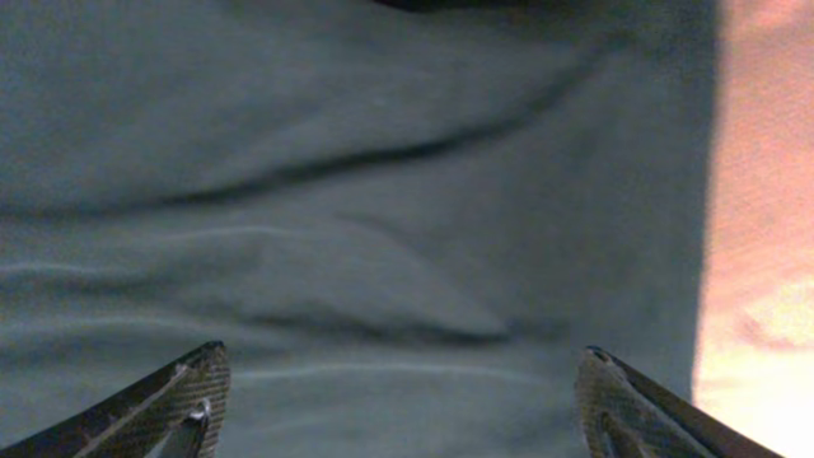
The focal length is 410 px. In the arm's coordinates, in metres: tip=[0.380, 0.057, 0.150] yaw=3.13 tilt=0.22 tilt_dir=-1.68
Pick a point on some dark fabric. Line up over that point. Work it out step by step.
Dark fabric: pixel (369, 188)
Where the gripper would land: (399, 230)
Error right in the picture ≈ -0.017 m
Error up in the picture ≈ 0.026 m
Picture right, in the arm's axes = (cos(yaw), sin(yaw)) = (cos(3.13), sin(3.13)) = (-1.000, 0.012)
Picture up, in the arm's axes = (-sin(yaw), cos(yaw)) = (-0.012, -1.000)
Move = error right × picture right + error up × picture up = -0.017 × (-1.000, 0.012) + 0.026 × (-0.012, -1.000) = (0.017, -0.026) m
New position = tip + move = (0.380, 0.057) + (0.017, -0.026) = (0.397, 0.031) m
Distance to move = √(0.017² + (-0.026)²) = 0.031 m
Lined up before moving (within 0.02 m)? 0.031 ≥ 0.02, so no
